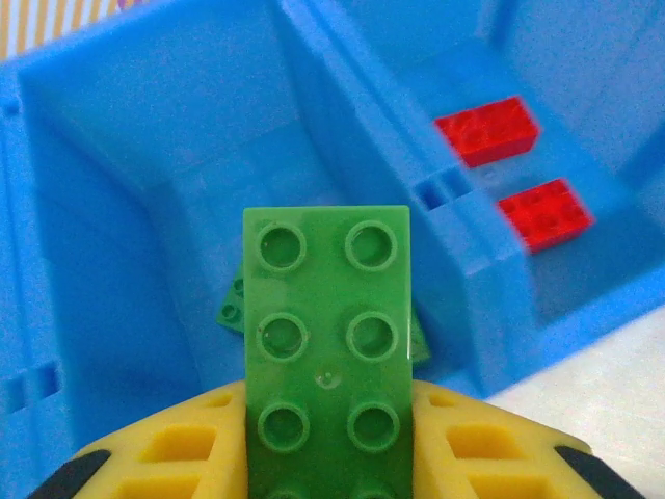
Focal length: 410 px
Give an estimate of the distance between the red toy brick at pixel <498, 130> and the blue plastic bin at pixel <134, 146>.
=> approx. 9.2 inches
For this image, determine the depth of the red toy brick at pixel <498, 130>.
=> approx. 10.1 inches
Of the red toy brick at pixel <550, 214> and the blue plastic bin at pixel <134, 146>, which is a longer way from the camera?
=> the blue plastic bin
